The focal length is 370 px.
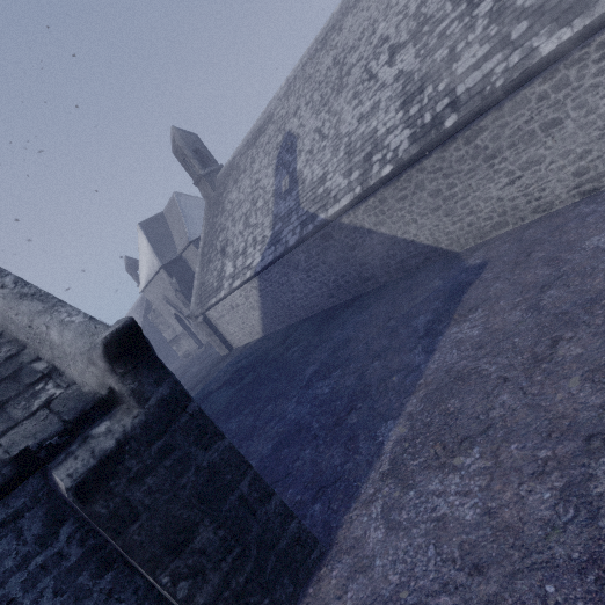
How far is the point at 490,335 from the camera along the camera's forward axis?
5.66 metres

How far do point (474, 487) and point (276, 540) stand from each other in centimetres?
210

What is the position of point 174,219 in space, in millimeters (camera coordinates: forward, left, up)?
(32853, 11012, 7106)

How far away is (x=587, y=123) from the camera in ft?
23.8

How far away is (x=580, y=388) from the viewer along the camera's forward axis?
3.72 meters

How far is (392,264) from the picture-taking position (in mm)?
11926

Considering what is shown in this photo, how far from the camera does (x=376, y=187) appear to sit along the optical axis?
10.6 m

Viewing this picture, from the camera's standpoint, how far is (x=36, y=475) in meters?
3.21

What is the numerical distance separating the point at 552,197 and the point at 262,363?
10360mm

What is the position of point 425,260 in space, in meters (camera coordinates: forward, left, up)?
(11.09, -3.74, 1.25)

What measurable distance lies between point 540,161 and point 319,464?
7823mm

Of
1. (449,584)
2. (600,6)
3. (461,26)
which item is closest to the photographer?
(449,584)

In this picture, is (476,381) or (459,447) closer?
(459,447)

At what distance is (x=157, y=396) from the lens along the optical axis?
140 inches

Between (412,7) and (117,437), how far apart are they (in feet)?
43.6

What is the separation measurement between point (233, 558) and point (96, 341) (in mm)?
2439

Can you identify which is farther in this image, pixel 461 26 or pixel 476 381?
pixel 461 26

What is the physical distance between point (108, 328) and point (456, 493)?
12.6ft

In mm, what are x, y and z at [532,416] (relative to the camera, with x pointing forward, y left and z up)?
(3813, -2453, -1219)

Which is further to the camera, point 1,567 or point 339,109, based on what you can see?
point 339,109

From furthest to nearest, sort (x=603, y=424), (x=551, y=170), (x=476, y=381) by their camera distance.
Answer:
(x=551, y=170)
(x=476, y=381)
(x=603, y=424)

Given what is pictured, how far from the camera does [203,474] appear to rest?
11.7 ft

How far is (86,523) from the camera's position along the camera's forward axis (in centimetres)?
327
